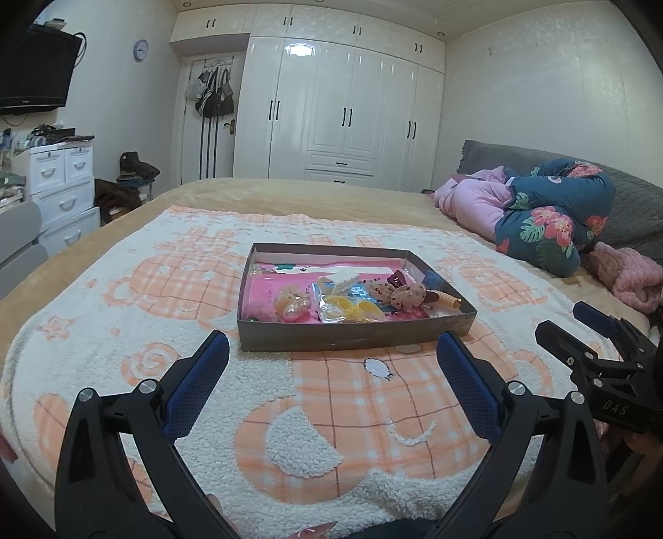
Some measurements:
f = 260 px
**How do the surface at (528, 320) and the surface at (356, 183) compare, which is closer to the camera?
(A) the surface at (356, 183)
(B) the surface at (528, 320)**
(B) the surface at (528, 320)

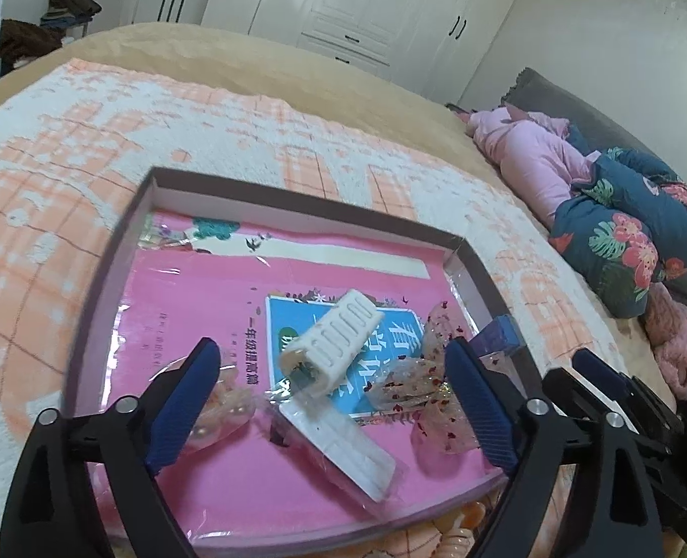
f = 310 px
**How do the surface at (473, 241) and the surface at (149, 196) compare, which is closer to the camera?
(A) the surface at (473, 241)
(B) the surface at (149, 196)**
(B) the surface at (149, 196)

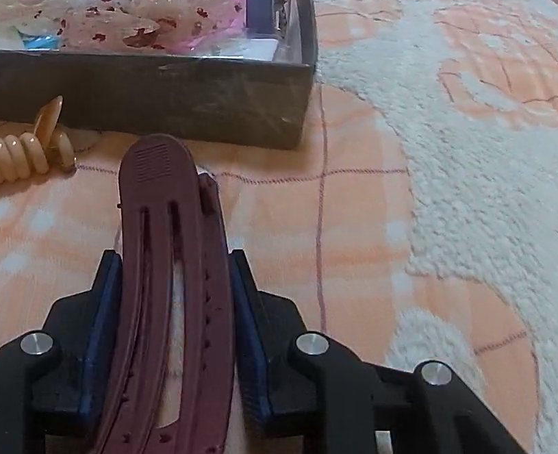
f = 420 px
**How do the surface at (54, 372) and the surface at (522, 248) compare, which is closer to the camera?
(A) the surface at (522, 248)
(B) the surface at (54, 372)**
(B) the surface at (54, 372)

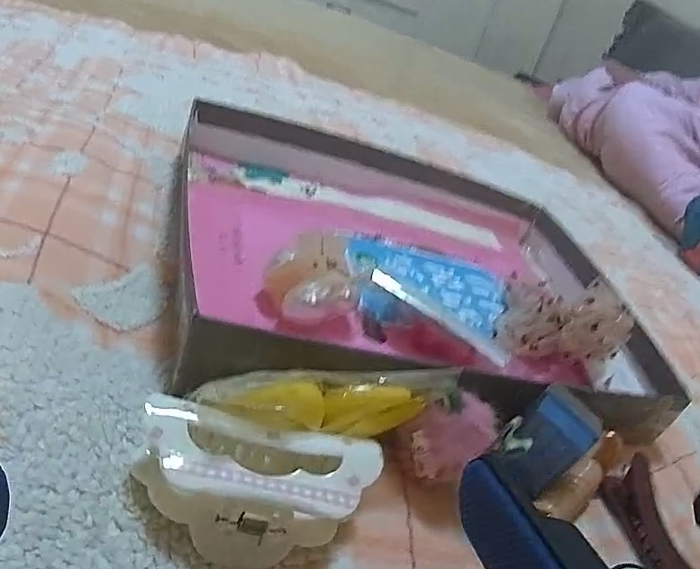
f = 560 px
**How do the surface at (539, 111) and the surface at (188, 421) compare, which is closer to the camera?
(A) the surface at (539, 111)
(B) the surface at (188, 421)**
(B) the surface at (188, 421)

